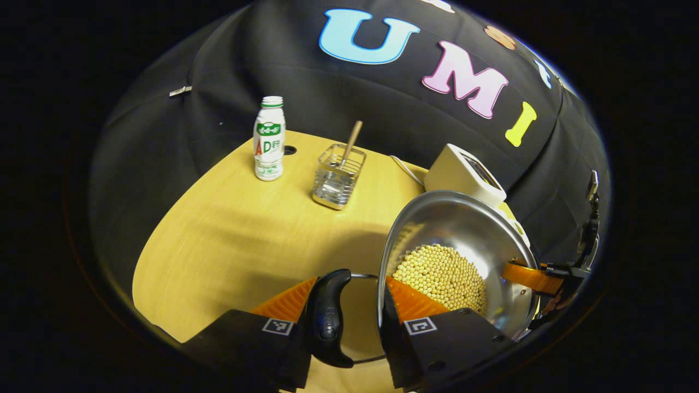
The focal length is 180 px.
Input: Find the depth of the bottle at (x=269, y=140). Use inches. Use a full sentence.
Output: Along the camera's viewing axis, the bottle at (x=269, y=140) is 10.8 inches out.
Input: How far into the scene is the worktop at (x=235, y=234), counting from the camera? Use inches. Use a full sentence.
Output: The worktop at (x=235, y=234) has a depth from the camera of 9.2 inches.
Input: From where this photo was taken, how far away is point (x=419, y=250)? Use inches. Use a full sentence.
Output: Seen from the camera, point (x=419, y=250) lies at a depth of 8.0 inches.
Input: From where this photo was taken, how far away is point (x=237, y=239)? Use inches. Use a full sentence.
Output: The depth of point (x=237, y=239) is 9.0 inches.
Input: between point (x=307, y=165) and point (x=294, y=219) which is further from camera
Use a full sentence.
Output: Of the pair point (x=307, y=165) and point (x=294, y=219), the one farther out is point (x=307, y=165).
Input: Point (x=308, y=121) vs point (x=324, y=216), which is nearer the lens? Use a full sentence.
Output: Comparing point (x=308, y=121) and point (x=324, y=216), the smaller distance from the camera belongs to point (x=324, y=216).
